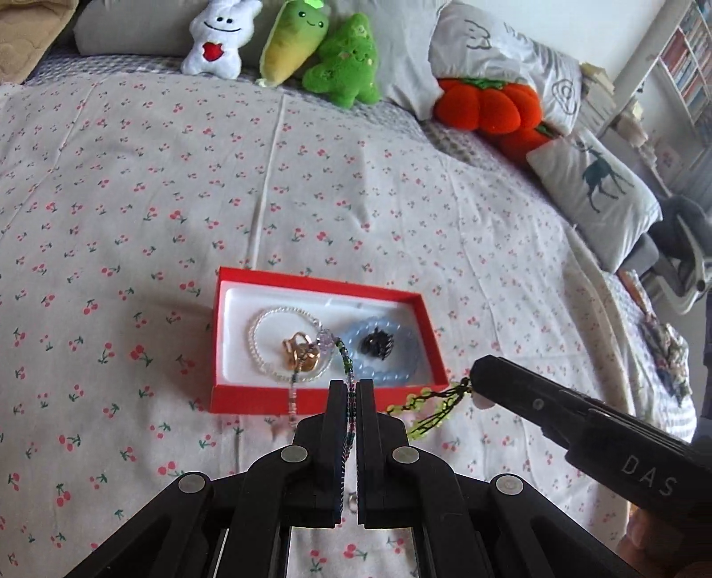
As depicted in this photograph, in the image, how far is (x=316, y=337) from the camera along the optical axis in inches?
10.51

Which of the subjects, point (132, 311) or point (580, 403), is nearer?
point (580, 403)

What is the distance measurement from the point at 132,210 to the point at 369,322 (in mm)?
284

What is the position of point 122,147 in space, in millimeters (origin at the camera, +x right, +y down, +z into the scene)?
(-313, -203, 315)

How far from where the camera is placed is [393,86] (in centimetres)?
64.8

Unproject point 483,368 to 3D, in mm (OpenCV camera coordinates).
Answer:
(52, 29, 124)

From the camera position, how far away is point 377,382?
0.261 m

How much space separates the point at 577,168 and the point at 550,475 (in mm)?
785

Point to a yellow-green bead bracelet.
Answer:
(425, 411)

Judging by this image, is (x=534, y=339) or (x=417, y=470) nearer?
(x=417, y=470)

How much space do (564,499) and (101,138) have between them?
786mm

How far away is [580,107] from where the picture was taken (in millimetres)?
859

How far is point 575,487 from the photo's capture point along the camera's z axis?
312 millimetres

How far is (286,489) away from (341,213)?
38.2 centimetres

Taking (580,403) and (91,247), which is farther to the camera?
(91,247)

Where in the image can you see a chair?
(681, 257)

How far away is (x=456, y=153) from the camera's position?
26.98 inches

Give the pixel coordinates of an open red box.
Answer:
(321, 393)

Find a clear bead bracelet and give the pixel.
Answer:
(267, 318)

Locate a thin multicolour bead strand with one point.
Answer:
(343,355)

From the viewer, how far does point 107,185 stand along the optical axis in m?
0.284

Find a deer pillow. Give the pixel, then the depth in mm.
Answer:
(596, 196), 672 mm

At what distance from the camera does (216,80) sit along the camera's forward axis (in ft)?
1.344
